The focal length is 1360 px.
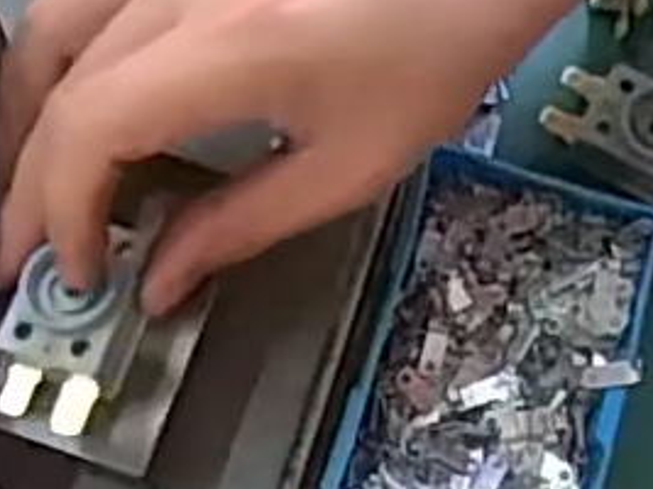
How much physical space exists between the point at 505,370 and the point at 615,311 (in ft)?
0.11

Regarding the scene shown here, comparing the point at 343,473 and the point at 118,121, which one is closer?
the point at 118,121

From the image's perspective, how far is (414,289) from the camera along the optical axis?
38.1cm

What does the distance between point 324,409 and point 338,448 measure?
0.01 meters

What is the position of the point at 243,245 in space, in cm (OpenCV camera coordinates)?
(-1.9, 0.0, 31.6)

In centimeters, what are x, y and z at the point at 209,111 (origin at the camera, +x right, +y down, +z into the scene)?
(-2.5, -2.8, 28.5)

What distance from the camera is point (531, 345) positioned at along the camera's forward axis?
1.243ft

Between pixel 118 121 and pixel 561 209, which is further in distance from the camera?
pixel 561 209

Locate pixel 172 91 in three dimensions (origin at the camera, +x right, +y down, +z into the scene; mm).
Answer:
(-31, -31, 279)

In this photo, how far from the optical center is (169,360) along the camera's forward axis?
33.0 centimetres

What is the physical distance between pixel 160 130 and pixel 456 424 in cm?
13.5

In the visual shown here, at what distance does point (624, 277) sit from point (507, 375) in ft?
0.14

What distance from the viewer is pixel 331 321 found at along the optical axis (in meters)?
0.37

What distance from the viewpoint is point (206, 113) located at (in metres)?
0.28

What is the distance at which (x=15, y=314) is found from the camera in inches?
12.46

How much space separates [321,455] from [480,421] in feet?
0.15

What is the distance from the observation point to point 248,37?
0.28 meters

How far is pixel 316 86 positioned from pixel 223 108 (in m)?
0.02

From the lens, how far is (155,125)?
11.04 inches

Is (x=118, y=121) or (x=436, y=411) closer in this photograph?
(x=118, y=121)

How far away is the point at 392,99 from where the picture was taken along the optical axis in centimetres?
30.1
